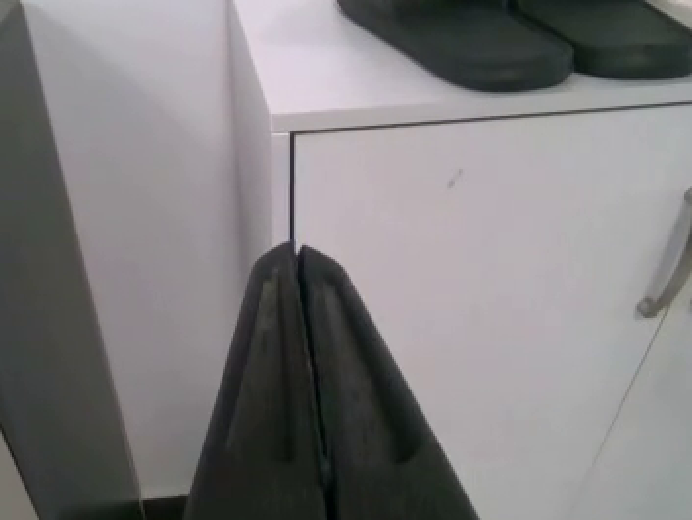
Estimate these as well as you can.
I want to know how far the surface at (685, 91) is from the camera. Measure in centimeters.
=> About 48.2 cm from the camera.
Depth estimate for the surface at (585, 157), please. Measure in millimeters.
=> The depth is 509 mm.
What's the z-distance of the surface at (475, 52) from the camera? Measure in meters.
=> It's 0.471 m away.
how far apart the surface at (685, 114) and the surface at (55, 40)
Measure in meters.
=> About 0.607 m apart.
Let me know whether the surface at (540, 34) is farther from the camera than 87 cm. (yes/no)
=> no
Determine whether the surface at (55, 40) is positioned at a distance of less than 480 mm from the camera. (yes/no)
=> no
